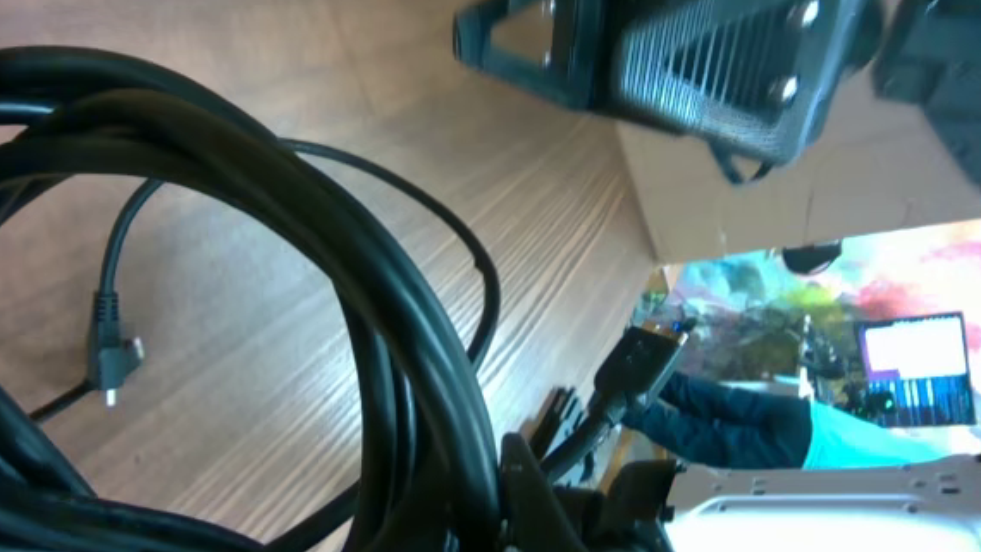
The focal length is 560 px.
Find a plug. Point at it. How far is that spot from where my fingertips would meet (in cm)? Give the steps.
Where the fingertips would meet: pixel (479, 458), depth ≈ 9.5 cm
Plug: pixel (114, 351), depth ≈ 27.3 cm
Ahead = object depth − fingertip depth = 27.3 − 9.5 = 17.8 cm
Right of the fingertips ≈ -18.1 cm
Down from the fingertips ≈ 1.1 cm
Straight-line distance = √(ahead² + right² + down²) = √(17.8² + (-18.1)² + 1.1²) = 25.4 cm
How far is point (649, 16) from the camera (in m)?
0.140
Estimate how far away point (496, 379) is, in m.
0.529
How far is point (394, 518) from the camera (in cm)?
6.4
